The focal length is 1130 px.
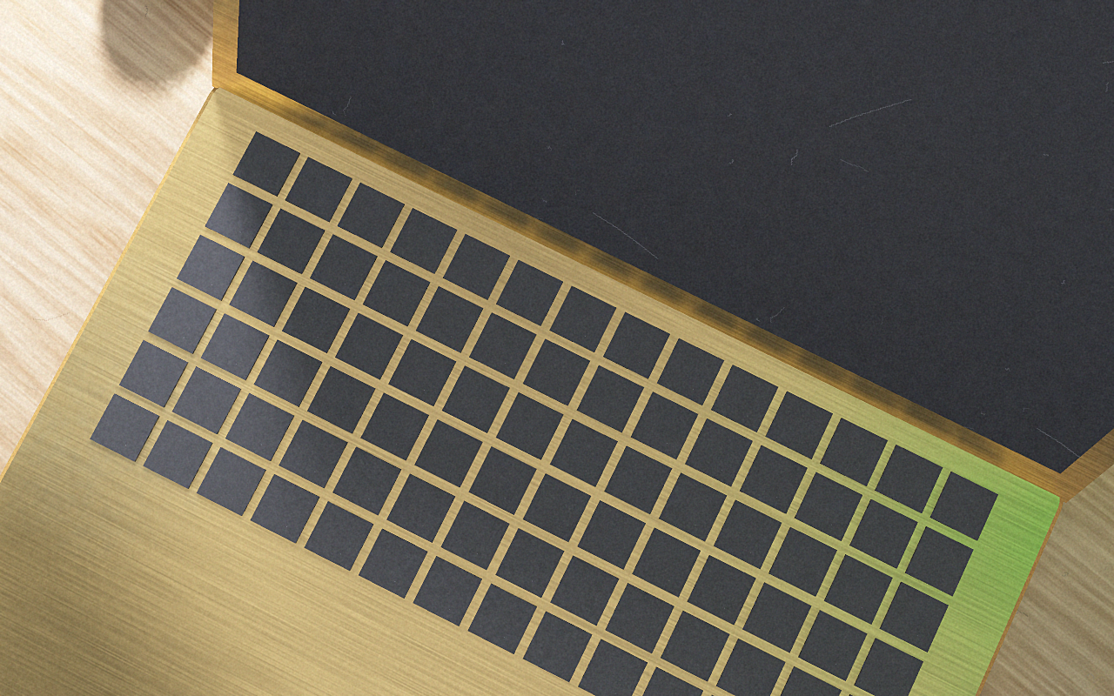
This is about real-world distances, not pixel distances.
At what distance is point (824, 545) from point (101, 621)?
0.225m

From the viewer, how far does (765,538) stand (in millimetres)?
352

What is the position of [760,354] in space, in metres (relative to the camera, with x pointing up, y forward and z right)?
(-0.002, 0.359, 0.065)

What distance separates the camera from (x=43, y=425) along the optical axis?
1.168 feet

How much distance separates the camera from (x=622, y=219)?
0.342 meters

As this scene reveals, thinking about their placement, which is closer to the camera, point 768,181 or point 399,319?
point 768,181

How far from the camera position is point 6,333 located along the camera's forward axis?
1.218 ft

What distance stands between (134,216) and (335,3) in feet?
0.352

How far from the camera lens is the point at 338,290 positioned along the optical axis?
0.360 meters

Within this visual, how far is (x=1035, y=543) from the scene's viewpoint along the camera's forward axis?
13.89 inches

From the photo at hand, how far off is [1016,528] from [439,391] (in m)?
0.186

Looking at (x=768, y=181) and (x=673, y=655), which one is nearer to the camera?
(x=768, y=181)

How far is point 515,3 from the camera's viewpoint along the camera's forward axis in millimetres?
303

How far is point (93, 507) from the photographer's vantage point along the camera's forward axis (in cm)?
35.3

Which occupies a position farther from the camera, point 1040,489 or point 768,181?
point 1040,489

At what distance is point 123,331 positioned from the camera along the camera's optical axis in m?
0.359

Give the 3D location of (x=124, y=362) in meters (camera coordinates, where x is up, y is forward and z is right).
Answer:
(-0.005, 0.358, -0.137)

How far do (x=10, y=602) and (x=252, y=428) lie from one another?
0.091 meters

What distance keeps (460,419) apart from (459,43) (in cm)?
11.5

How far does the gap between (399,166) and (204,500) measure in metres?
0.122

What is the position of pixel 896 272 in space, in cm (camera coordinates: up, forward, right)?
(2.1, 31.7, 9.6)
